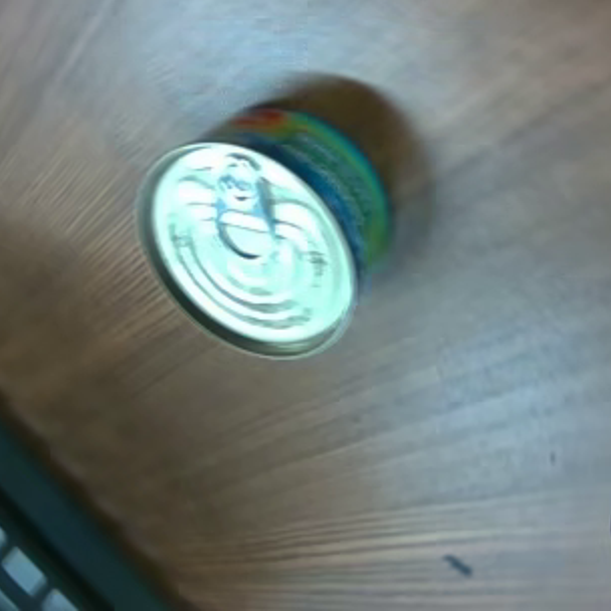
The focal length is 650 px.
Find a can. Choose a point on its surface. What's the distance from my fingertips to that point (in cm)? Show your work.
Where the fingertips would meet: at (299, 486), depth ≈ 9.5 cm
Can: at (264, 212), depth ≈ 18.5 cm
Ahead = object depth − fingertip depth = 18.5 − 9.5 = 9.0 cm
Right of the fingertips ≈ -1.0 cm
Down from the fingertips ≈ -4.5 cm
Straight-line distance = √(ahead² + right² + down²) = √(9.0² + (-1.0)² + (-4.5)²) = 10.1 cm
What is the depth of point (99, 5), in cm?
21.6
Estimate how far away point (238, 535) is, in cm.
35.3
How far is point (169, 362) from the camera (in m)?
0.300
